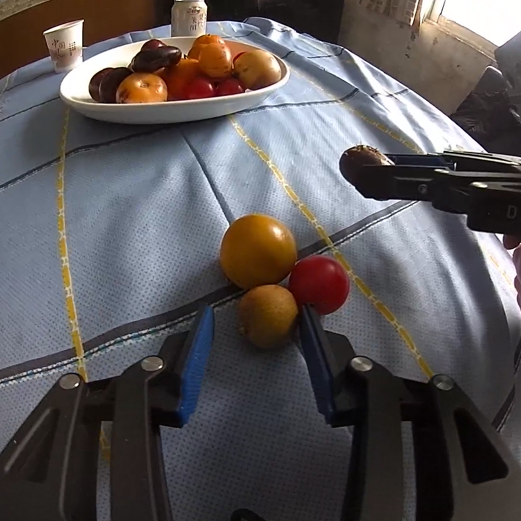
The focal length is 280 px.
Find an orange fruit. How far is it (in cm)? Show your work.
Location: (258, 252)
Edge pixels: (219, 257), (295, 242)
Size in the image = √((295 − 219)² + (257 − 242)²) = 77 px
Real size ≈ 3.7 cm
Distance = focal length × real size / size in the image = 280 × 3.7 / 77 = 13.5 cm
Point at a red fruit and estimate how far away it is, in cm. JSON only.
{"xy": [318, 280], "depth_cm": 12.5}
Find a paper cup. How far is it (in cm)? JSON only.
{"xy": [63, 40], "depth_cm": 27.5}
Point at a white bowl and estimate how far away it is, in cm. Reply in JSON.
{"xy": [73, 87], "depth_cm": 22.2}
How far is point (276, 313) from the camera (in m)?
0.116
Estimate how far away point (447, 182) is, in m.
0.105
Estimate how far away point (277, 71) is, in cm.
22.8
